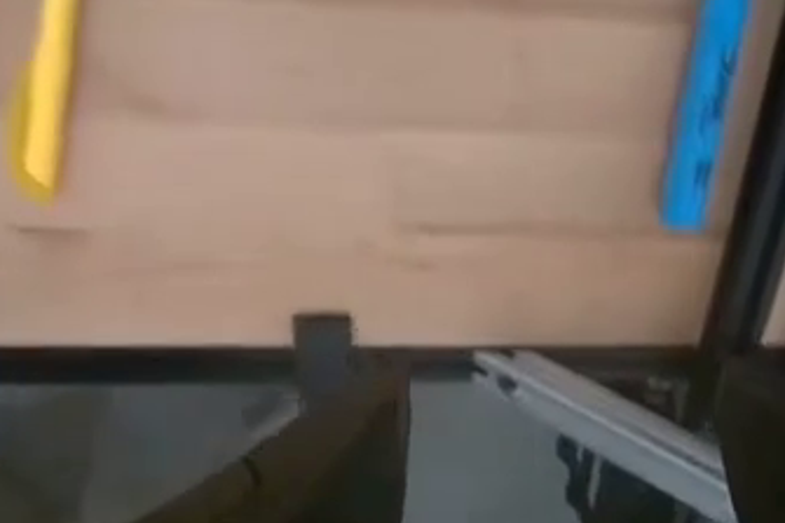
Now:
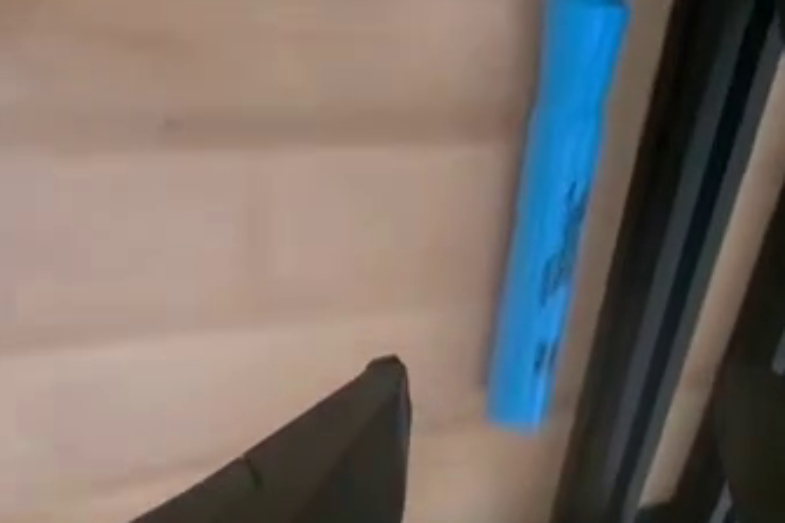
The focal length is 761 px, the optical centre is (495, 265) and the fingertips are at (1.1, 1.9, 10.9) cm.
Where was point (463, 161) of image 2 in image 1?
[657, 35]
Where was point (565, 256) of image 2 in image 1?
[719, 100]
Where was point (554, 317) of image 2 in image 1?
[709, 143]
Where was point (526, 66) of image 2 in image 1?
out of view
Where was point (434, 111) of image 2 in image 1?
[642, 0]
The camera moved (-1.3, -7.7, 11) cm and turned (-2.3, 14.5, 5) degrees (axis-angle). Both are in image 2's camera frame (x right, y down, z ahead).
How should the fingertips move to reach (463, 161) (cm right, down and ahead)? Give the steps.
Same point in image 1: (657, 35)
Lens distortion: small
Without the rotation = (657, 35) rotated by (2.3, -14.5, -5) degrees = (441, 1)
Disparity in y = 1 - 161 = -160 px
Pixels from centre = 1 - 265 = -264 px
Depth = (focal length × move down - pixels from centre × move ahead) / disparity = (761 × (-7.7) - (-264) × 11) / (-160) = (-5859.7 - (-2904)) / (-160) = -2955.7 / (-160) = 18.5 cm
Right of the camera = (x - centre x) × depth / focal length = (463 - 495) × 18.5 / 761 = -0.8 cm
Down from the camera = (y - centre y) × depth / focal length = (161 - 265) × 18.5 / 761 = -2.5 cm
From the fingertips = (right, down, depth) - fingertips = (-0.8, -2.5, 18.5) - (1.1, 1.9, 10.9) = (-1.9, -4.4, 7.6) cm
Would closing now pinch that exact spot? no
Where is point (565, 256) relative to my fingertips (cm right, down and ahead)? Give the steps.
Same point in image 1: (719, 100)
Lens distortion: small
Without the rotation = (719, 100) rotated by (2.3, -14.5, -5) degrees = (506, 64)
Disparity in y = 64 - 256 = -192 px
Pixels from centre = 64 - 265 = -201 px
Depth = (focal length × move down - pixels from centre × move ahead) / disparity = (761 × (-7.7) - (-201) × 11) / (-192) = (-5859.7 - (-2211)) / (-192) = -3648.7 / (-192) = 19.0 cm
Right of the camera = (x - centre x) × depth / focal length = (565 - 495) × 19.0 / 761 = 1.7 cm
Down from the camera = (y - centre y) × depth / focal length = (256 - 265) × 19.0 / 761 = -0.2 cm
From the fingertips = (right, down, depth) - fingertips = (1.7, -0.2, 19.0) - (1.1, 1.9, 10.9) = (0.6, -2.1, 8.1) cm
Would closing now pinch that exact spot? no
